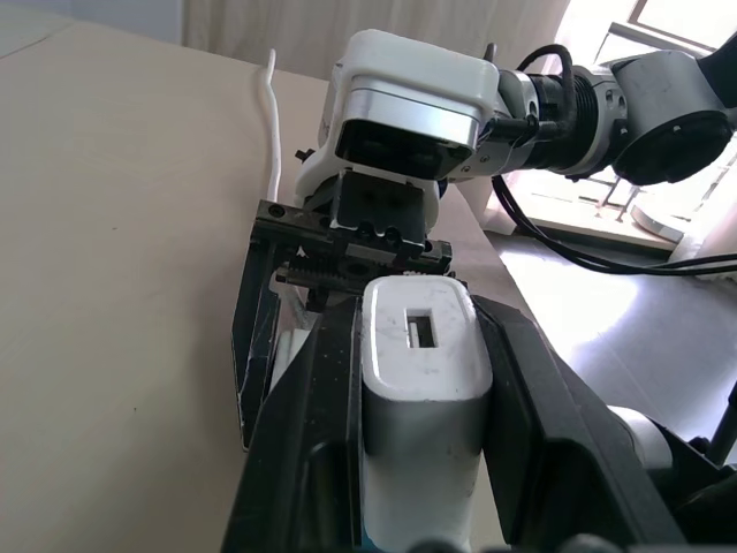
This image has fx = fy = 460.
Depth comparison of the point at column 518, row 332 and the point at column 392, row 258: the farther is the point at column 392, row 258.
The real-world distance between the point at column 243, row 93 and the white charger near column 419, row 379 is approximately 19 inches.
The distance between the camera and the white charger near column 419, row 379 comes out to 3 inches.
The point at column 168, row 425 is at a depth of 6 inches.
